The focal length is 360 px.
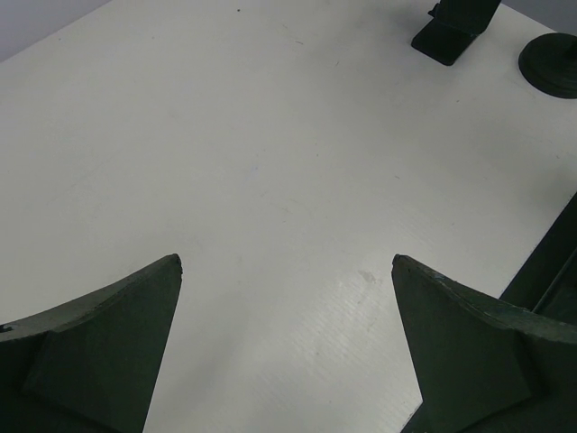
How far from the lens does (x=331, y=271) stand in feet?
1.273

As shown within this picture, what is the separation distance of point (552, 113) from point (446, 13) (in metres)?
0.197

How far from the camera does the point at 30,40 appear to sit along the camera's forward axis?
512 millimetres

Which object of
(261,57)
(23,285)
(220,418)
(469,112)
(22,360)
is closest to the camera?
(22,360)

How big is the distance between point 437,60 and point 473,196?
0.719ft

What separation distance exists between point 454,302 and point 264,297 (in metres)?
0.299

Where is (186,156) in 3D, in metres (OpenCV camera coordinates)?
(-0.132, -0.083, 0.446)

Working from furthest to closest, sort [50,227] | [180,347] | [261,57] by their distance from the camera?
[261,57] > [50,227] > [180,347]

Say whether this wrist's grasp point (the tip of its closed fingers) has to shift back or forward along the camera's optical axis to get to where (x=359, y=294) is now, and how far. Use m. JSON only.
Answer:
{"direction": "forward", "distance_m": 0.229}

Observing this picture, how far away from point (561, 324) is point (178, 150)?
0.439 metres

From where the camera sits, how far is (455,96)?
0.483 meters

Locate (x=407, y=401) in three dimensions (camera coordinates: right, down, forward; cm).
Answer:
(11.4, 17.4, 33.9)

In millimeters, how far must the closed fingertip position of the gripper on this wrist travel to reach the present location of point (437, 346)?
67

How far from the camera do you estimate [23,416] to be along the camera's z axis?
0.065m

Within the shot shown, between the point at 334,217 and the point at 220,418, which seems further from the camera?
the point at 334,217

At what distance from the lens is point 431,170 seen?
43.8cm

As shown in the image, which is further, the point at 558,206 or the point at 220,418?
the point at 558,206

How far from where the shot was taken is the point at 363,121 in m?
0.467

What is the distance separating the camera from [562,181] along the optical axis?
43.2 centimetres

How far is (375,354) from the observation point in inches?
13.99

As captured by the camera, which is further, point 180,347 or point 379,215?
point 379,215

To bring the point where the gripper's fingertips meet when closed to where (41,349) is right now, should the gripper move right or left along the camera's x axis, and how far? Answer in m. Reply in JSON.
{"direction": "left", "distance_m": 0.046}

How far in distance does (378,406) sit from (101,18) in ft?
2.140

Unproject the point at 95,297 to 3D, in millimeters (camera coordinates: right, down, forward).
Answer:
(-54, 21, 97)

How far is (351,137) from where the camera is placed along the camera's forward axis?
1.499 ft

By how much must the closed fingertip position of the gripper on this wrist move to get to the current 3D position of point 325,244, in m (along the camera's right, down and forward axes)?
(0.042, 0.008, 0.251)

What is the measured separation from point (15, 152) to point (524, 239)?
63.2 centimetres
